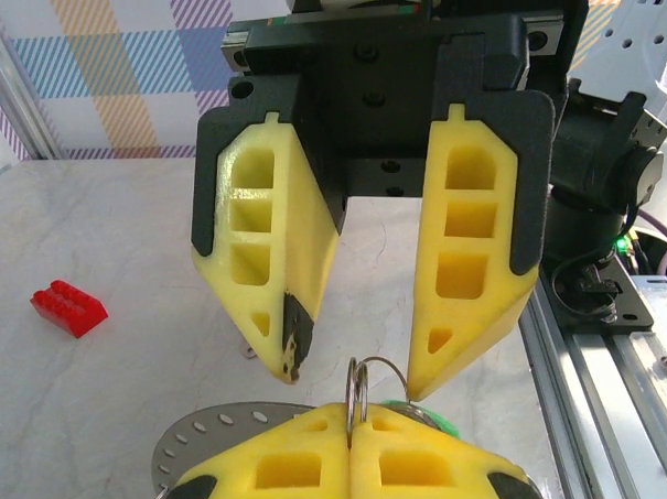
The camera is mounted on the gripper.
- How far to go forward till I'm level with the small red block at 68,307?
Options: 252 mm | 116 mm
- 252 mm
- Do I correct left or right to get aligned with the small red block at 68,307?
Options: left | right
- left
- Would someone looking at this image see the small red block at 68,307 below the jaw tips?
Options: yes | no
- no
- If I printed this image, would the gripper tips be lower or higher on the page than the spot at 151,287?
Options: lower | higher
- lower
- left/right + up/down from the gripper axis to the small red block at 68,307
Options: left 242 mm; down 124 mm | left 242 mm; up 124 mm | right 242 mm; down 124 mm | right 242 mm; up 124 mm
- left 242 mm; down 124 mm
